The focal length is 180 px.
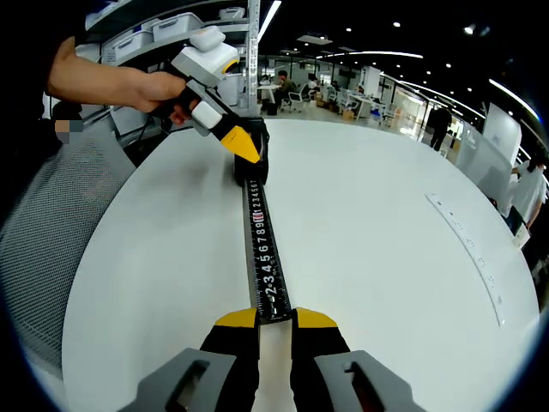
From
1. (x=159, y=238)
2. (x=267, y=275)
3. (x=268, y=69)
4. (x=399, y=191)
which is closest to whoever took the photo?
(x=267, y=275)

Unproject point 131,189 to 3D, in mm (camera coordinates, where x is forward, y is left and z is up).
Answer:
(239, 252, 51)

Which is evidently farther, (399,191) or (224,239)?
(399,191)

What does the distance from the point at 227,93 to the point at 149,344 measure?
3.766ft

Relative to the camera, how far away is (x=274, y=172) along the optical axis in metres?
0.27

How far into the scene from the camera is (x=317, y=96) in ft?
13.51

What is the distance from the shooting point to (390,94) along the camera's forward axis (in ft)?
11.86

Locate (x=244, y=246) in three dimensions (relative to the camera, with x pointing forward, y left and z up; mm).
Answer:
(172, 31, -27)

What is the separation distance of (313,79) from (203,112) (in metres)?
5.73

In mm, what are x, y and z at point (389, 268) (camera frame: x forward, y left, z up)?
(158, -118, -51)

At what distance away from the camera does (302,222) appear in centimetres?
19.8

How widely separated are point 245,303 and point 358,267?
11.0 centimetres

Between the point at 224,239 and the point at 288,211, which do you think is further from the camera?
the point at 288,211

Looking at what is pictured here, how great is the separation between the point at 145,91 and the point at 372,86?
234.64 inches

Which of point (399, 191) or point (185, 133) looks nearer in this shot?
point (399, 191)

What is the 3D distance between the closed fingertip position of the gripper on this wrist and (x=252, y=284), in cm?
3.1

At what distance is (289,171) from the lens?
10.86 inches

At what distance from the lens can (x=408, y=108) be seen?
11.129ft

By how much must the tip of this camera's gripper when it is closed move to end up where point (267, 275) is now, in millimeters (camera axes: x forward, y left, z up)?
(4, 11, 19)

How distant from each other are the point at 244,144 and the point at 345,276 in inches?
6.98

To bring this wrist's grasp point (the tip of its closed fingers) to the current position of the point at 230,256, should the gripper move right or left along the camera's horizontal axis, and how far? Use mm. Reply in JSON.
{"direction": "left", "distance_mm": 47}

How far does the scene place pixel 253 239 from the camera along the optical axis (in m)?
0.16

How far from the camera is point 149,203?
8.32 inches

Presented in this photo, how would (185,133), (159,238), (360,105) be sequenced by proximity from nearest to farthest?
(159,238), (185,133), (360,105)

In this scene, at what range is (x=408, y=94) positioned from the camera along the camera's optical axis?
10.424ft

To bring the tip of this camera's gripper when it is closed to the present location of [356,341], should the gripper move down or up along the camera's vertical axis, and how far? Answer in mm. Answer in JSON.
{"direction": "down", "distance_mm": 34}

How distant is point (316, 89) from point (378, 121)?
191.1 cm
